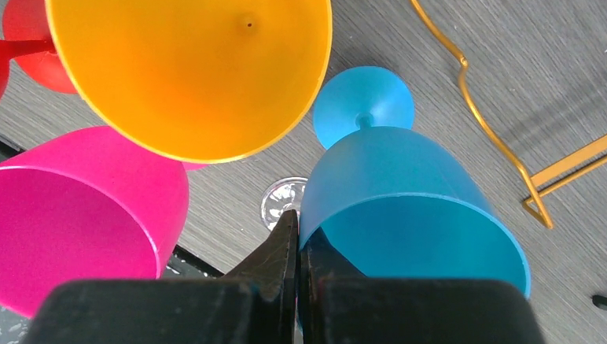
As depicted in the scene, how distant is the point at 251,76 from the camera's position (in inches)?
7.12

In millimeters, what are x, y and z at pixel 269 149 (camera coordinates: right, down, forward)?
(-30, -19, 296)

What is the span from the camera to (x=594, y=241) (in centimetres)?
34.4

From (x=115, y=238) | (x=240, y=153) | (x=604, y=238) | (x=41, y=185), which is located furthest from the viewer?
(x=604, y=238)

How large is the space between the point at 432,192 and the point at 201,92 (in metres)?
0.113

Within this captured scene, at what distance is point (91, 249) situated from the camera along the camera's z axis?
0.186 metres

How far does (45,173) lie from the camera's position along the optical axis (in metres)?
0.168

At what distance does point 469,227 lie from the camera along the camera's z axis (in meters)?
0.133

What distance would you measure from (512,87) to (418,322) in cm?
30.3

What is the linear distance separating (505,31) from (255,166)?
225mm

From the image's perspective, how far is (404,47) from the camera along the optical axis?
0.261 metres

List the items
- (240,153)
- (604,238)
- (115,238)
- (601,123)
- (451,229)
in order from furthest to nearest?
(604,238)
(601,123)
(115,238)
(451,229)
(240,153)

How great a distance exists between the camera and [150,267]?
0.562ft

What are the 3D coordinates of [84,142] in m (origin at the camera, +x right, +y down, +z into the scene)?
(-0.093, -0.013, 0.144)

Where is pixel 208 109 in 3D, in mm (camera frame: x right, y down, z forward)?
(-42, -28, 151)

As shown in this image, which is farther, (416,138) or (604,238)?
(604,238)

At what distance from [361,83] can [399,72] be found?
0.163 feet

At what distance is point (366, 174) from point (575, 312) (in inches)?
17.46

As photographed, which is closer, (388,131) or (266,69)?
(388,131)

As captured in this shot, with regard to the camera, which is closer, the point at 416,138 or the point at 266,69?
the point at 416,138

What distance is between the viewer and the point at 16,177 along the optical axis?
0.149m

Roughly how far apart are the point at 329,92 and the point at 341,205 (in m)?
0.158

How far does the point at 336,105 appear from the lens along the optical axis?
9.65 inches
